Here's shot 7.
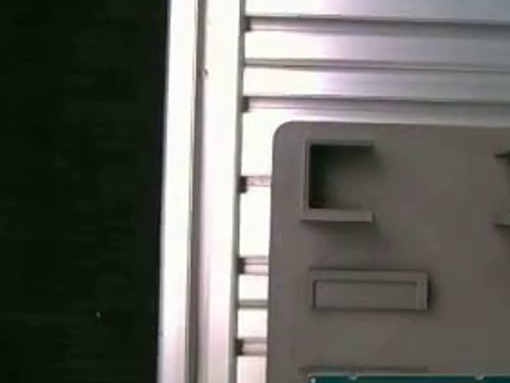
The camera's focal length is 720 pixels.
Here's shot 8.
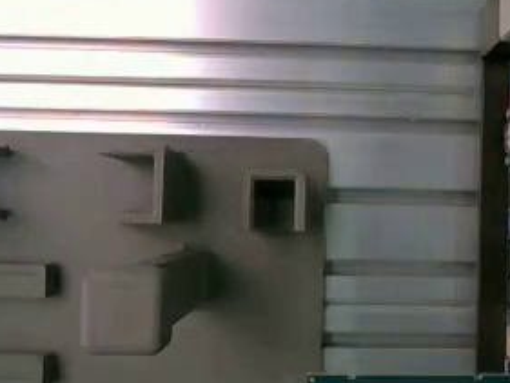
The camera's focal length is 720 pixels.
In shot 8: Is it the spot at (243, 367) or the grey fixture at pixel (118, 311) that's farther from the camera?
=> spot at (243, 367)
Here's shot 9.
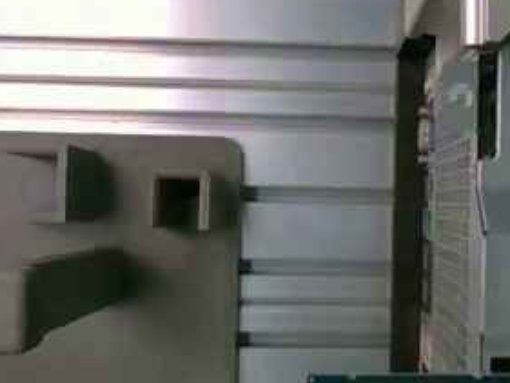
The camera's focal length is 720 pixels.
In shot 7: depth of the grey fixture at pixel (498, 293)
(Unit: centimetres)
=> 34
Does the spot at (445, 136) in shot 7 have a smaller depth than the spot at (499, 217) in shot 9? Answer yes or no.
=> No.
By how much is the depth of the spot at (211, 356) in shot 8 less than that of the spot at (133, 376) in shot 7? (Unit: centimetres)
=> 83
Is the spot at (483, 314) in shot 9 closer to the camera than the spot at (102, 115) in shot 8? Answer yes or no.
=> Yes.
